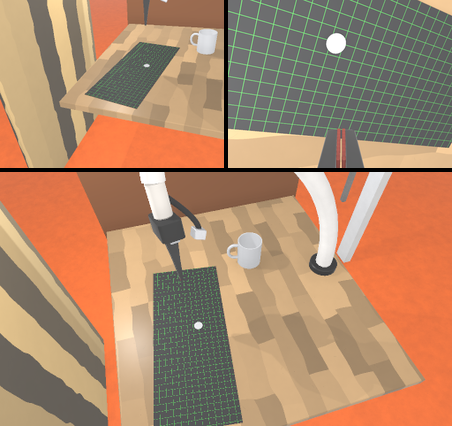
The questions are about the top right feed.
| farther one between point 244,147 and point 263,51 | point 244,147 |
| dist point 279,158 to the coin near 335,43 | 17.7cm |
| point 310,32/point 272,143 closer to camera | point 310,32 |
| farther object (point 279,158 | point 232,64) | point 279,158 |
